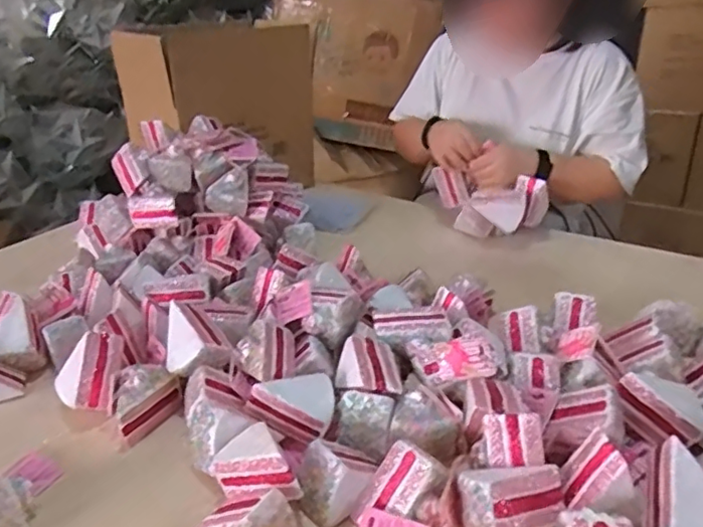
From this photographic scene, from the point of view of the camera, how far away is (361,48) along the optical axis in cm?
278.3

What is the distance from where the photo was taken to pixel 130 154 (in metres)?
1.064

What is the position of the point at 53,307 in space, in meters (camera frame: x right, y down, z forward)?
(-0.460, 0.068, 0.908)

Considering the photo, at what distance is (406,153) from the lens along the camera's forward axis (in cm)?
132.9

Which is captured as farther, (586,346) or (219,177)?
(219,177)

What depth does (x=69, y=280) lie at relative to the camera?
0.930 meters

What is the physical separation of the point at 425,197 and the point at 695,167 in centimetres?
145.4

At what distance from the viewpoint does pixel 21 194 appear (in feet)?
8.180

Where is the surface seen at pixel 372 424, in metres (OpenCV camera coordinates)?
(0.022, 0.171, 0.646)

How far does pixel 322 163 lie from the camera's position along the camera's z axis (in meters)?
2.722

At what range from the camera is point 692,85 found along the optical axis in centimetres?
236.0

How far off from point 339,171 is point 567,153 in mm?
1593

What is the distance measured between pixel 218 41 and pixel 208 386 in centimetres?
89.4

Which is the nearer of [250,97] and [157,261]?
[157,261]

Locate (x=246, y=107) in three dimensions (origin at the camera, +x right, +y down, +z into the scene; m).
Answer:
(-0.241, -0.360, 1.384)

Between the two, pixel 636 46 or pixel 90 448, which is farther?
pixel 636 46

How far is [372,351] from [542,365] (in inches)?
7.65

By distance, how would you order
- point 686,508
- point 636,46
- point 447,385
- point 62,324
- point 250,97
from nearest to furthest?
point 686,508 < point 447,385 < point 62,324 < point 250,97 < point 636,46

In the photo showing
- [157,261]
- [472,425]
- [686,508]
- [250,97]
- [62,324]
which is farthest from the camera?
[250,97]

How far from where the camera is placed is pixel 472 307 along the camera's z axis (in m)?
0.881

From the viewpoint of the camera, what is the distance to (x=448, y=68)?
1348 millimetres

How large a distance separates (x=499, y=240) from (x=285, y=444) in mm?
671

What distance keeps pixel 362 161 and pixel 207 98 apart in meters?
1.495
